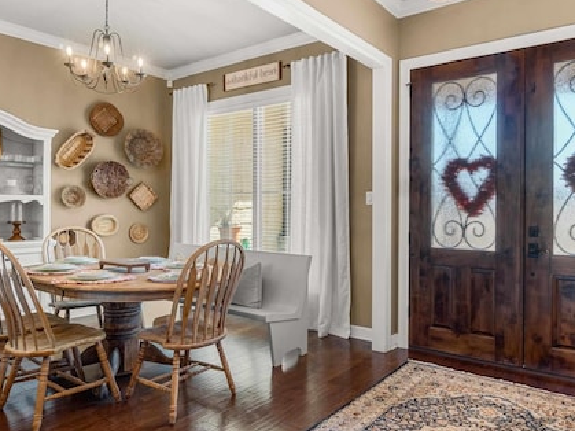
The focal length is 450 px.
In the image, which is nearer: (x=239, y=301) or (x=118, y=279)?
(x=118, y=279)

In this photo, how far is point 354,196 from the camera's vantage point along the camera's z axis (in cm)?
421

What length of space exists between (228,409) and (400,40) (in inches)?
127

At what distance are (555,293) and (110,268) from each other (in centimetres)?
324

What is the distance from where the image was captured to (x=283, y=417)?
2.65 m

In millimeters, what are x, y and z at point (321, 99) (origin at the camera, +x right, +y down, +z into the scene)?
(342, -1132, 4320)

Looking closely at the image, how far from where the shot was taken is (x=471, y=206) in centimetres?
349

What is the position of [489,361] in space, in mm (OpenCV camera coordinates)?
(1564, 1126, 3419)

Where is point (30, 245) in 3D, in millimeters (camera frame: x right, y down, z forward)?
(-2401, 266, 4523)

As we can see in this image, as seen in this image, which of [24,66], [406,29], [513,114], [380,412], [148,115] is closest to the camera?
[380,412]

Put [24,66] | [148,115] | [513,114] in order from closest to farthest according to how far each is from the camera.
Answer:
[513,114], [24,66], [148,115]

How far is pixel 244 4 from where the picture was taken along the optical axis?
12.8 ft

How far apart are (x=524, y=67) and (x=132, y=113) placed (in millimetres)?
4416

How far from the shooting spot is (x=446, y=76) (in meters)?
3.59

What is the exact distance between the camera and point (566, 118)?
9.93 ft

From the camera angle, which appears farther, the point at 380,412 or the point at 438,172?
the point at 438,172

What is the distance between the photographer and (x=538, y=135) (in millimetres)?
3125

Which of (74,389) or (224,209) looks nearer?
(74,389)

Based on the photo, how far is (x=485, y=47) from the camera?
3.36 meters

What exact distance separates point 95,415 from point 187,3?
3213 millimetres

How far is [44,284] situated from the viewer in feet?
9.51

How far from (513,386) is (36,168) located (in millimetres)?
4771

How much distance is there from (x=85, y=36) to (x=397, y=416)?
181 inches
